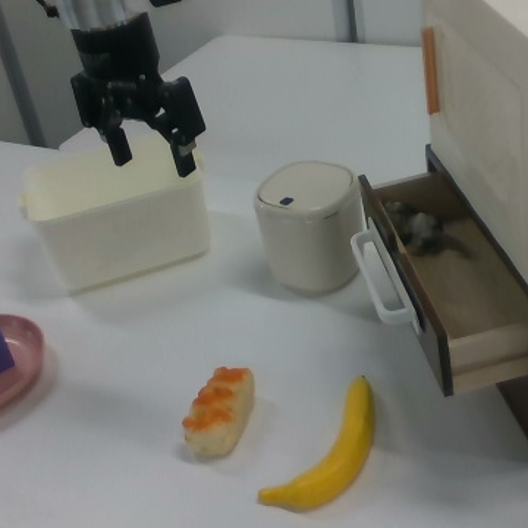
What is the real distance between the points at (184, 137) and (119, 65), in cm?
9.1
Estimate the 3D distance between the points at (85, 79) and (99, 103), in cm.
3.5
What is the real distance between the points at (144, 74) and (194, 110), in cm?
5.9
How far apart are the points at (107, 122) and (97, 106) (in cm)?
4.5
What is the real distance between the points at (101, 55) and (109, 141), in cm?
12.7
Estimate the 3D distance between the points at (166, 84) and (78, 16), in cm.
10.1
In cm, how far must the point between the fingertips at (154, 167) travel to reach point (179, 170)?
4.9
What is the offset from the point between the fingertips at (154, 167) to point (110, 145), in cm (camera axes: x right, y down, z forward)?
-4.7, -2.4, 0.2
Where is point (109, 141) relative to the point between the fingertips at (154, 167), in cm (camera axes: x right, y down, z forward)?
-4.8, -2.8, -0.1
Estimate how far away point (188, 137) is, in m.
0.873
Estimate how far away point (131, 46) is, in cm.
84.3
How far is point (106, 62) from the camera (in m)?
0.844
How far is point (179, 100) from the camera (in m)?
0.860
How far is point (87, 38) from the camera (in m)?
0.837
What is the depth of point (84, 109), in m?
0.936
